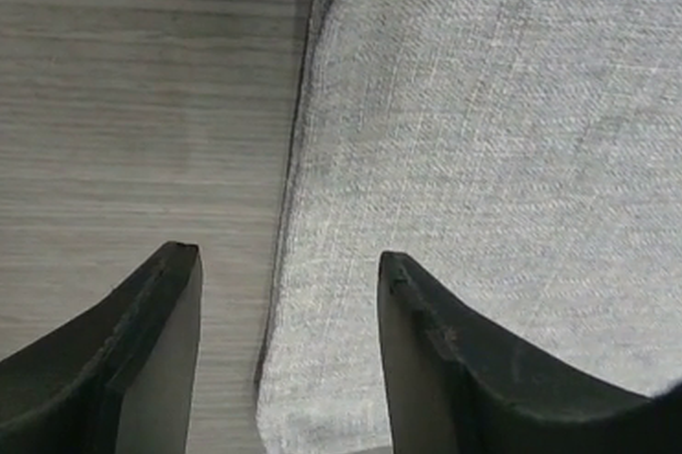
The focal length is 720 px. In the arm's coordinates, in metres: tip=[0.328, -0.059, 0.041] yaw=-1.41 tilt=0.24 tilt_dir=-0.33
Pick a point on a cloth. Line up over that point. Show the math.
Cloth: pixel (598, 83)
Where the gripper would land: (273, 172)
Gap right in the image: about 0.075 m
Gap up in the image: about 0.020 m
Image right, in the arm's axes = (cos(yaw), sin(yaw)) = (cos(-1.41), sin(-1.41)) = (0.160, -0.987)
Image up, in the arm's axes = (-sin(yaw), cos(yaw)) = (0.987, 0.160)
Move = gap right * image right + gap up * image up = 0.075 * (0.160, -0.987) + 0.020 * (0.987, 0.160) = (0.032, -0.071) m
Goal = tip + move = (0.328, -0.059) + (0.032, -0.071) = (0.360, -0.130) m
Distance to move = sqrt(0.032^2 + (-0.071)^2) = 0.078 m
Lined up before the move (within 0.02 m)? 0.078 >= 0.02, so no
